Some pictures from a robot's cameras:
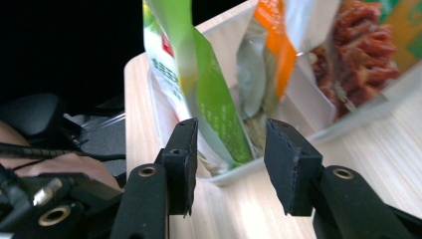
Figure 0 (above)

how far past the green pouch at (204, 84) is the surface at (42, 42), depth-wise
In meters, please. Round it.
About 0.66 m
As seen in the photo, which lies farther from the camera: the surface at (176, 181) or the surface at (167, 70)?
The surface at (167, 70)
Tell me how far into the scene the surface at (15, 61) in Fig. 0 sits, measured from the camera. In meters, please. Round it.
About 0.87 m
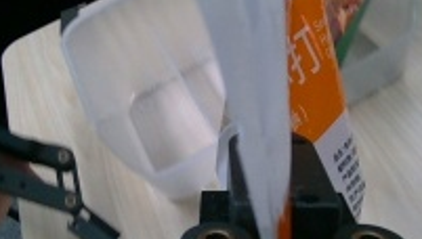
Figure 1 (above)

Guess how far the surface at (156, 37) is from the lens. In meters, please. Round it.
About 0.39 m
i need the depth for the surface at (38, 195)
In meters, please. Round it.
About 0.22 m
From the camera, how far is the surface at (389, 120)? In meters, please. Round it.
About 0.33 m
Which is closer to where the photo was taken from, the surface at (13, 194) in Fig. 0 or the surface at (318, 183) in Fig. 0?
The surface at (318, 183) in Fig. 0
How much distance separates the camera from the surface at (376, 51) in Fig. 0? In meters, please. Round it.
About 0.16 m
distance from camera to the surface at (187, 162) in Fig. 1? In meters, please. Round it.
About 0.30 m
